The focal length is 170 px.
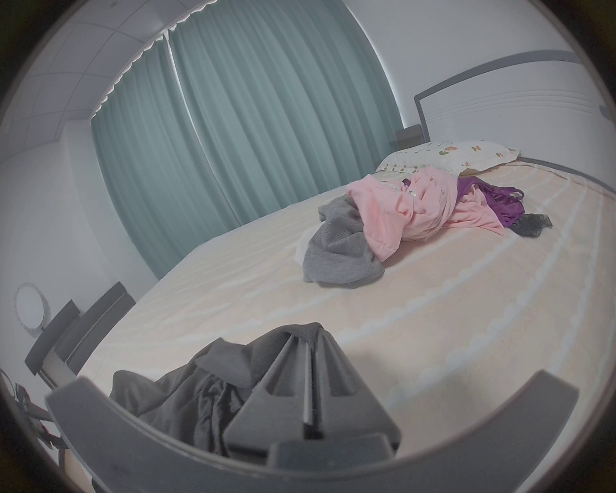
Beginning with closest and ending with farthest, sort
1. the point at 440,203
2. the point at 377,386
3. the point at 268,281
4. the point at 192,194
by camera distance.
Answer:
the point at 377,386 < the point at 440,203 < the point at 268,281 < the point at 192,194

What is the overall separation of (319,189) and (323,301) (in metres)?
1.298

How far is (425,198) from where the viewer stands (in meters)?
0.223

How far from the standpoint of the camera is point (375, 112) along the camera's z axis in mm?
1116

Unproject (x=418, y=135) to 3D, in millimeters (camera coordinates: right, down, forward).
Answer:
(803, -803, 920)

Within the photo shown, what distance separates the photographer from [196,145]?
117.0 cm

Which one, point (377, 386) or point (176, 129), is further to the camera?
point (176, 129)

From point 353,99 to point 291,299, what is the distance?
5.181 feet

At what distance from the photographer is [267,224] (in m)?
0.862

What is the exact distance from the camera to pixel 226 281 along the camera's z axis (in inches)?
16.32

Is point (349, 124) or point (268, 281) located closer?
point (268, 281)

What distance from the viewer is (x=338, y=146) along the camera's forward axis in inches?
48.62

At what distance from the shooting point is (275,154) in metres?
1.252

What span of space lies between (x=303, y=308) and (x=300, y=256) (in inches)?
4.69

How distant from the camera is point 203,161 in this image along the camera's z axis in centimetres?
124.2

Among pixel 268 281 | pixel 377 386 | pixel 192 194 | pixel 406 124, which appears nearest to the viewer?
pixel 377 386

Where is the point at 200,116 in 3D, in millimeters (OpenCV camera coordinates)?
(-933, -1135, 1055)

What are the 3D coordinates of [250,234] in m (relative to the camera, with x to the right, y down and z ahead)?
(-0.284, -0.062, 0.804)

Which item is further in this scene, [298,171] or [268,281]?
[298,171]

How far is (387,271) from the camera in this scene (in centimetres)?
23.1

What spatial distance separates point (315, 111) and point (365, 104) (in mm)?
441

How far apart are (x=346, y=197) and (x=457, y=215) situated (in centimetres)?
21.2

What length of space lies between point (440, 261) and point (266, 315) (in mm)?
274
